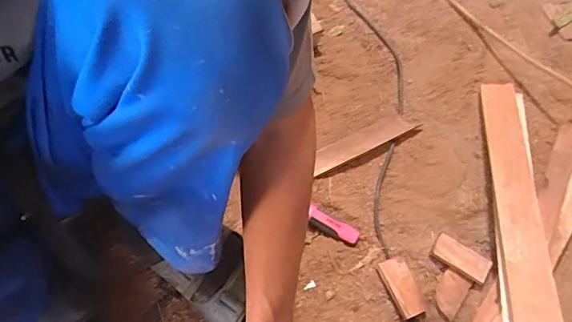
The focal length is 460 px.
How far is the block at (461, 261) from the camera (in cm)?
63.3
